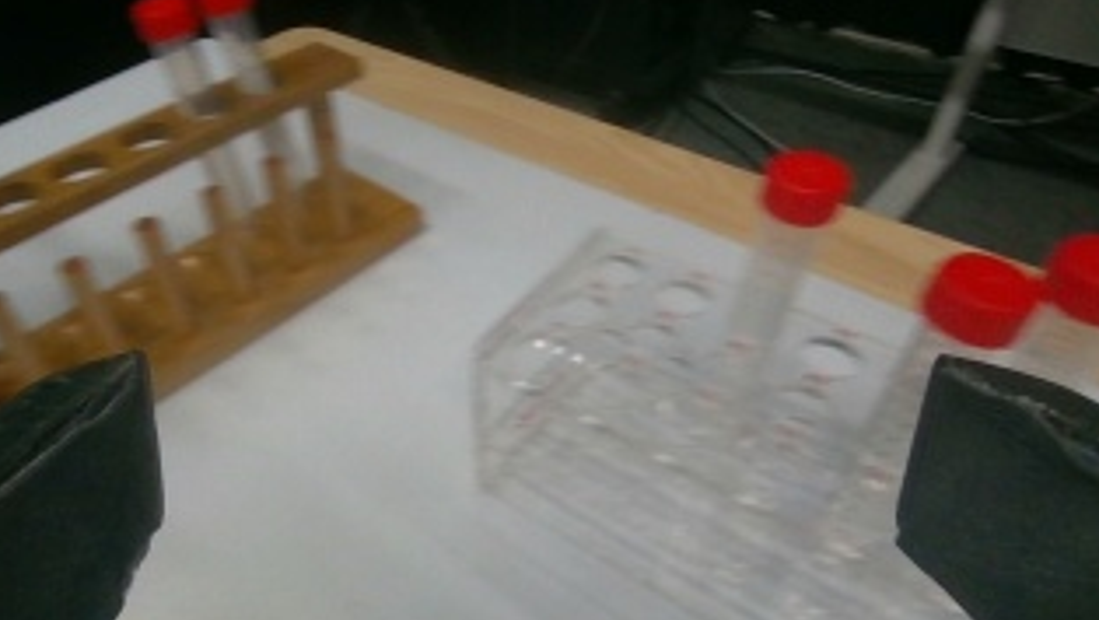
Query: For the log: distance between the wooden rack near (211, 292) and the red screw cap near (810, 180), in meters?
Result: 0.255m
